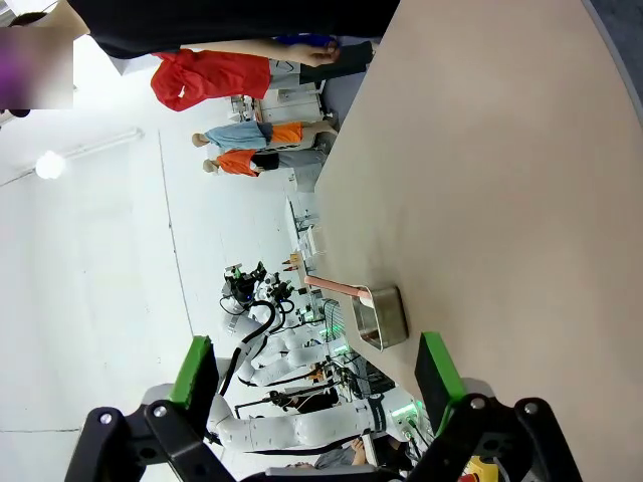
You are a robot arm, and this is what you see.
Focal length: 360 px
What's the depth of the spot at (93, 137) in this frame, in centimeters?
about 368.9 centimeters

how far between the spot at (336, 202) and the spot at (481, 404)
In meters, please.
about 0.954 meters

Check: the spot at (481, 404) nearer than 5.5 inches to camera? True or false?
true

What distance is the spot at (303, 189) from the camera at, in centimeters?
about 476.0 centimeters

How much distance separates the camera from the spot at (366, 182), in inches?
about 28.6 inches

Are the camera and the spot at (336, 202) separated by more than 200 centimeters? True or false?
false

